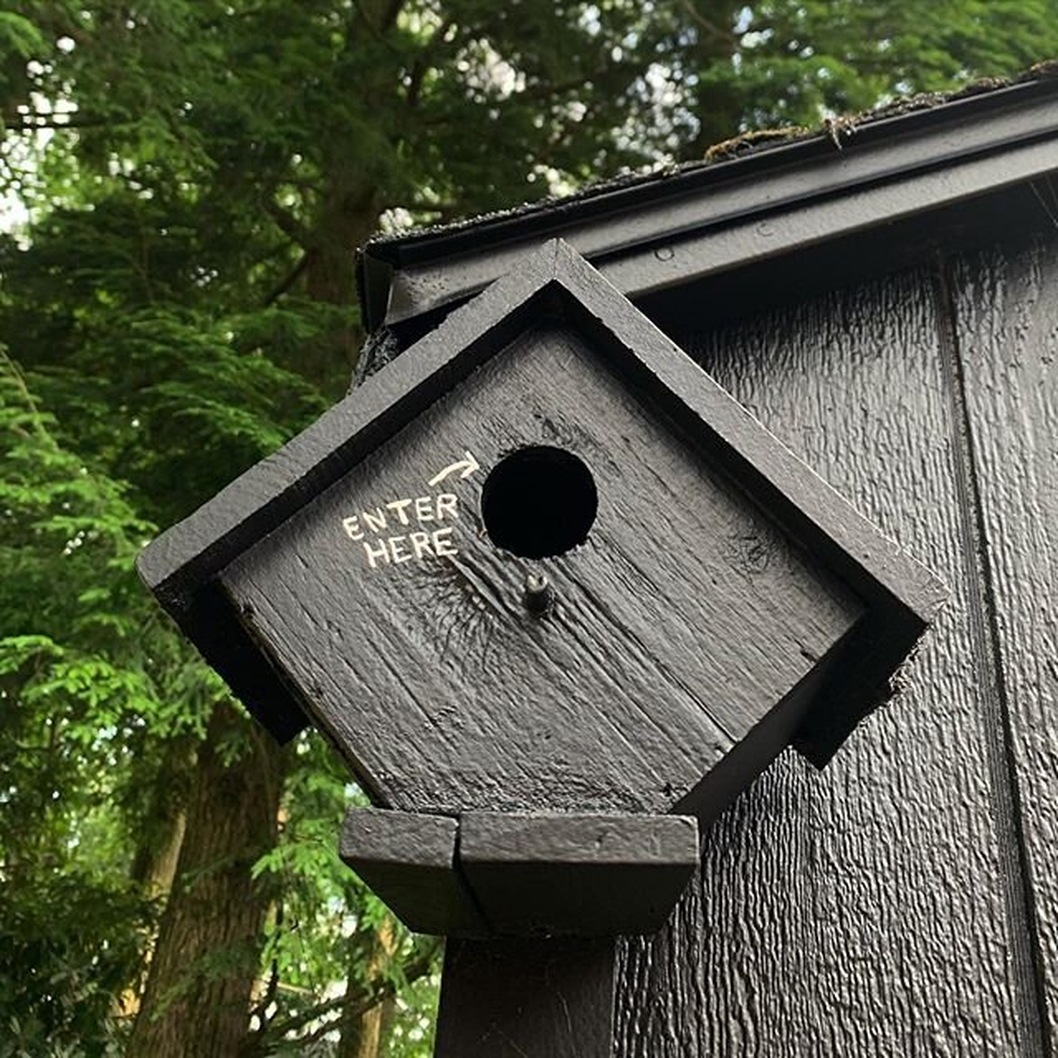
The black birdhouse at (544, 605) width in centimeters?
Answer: 25.3 centimeters
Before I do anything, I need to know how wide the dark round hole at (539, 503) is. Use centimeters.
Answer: 4.2 centimeters
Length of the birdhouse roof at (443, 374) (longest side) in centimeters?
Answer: 26.1 centimeters
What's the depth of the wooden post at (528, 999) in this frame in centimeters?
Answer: 50.0 centimeters
